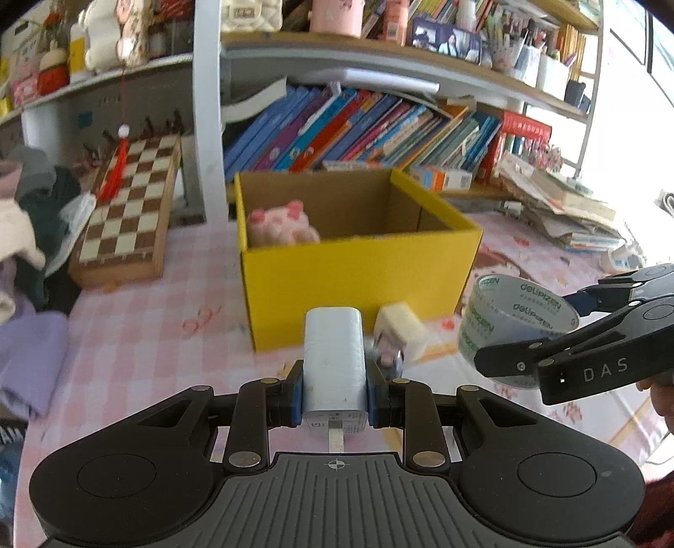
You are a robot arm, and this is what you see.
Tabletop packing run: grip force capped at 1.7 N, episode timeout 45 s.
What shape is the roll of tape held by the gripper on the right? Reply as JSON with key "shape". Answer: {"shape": "cylindrical ring"}
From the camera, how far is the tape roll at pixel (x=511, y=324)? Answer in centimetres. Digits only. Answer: 16
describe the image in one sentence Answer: Black grippers hold a white block and a roll of tape over a pink checked tablecloth, with an open box, a chessboard and shelves of books behind.
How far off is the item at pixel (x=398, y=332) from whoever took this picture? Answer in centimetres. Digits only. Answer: 29
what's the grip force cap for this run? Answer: The grip force is capped at 1.7 N.
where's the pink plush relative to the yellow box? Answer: The pink plush is inside the yellow box.
